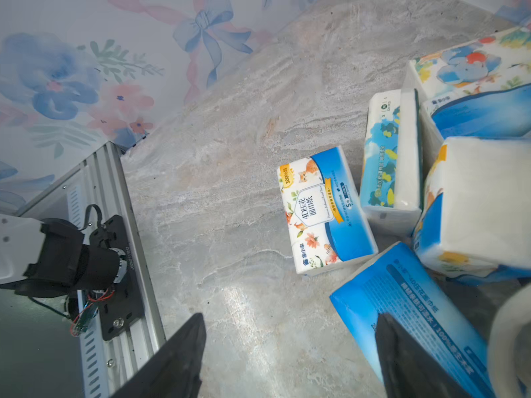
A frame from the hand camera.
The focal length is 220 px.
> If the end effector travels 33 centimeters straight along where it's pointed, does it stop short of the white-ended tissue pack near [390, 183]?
no
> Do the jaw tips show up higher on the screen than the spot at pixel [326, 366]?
yes
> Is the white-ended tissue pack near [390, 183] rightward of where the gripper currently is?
yes
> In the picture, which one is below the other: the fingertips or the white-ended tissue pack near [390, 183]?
the fingertips
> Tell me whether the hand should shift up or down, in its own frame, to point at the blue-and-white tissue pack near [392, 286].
down
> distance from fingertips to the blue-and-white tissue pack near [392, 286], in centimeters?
15.7
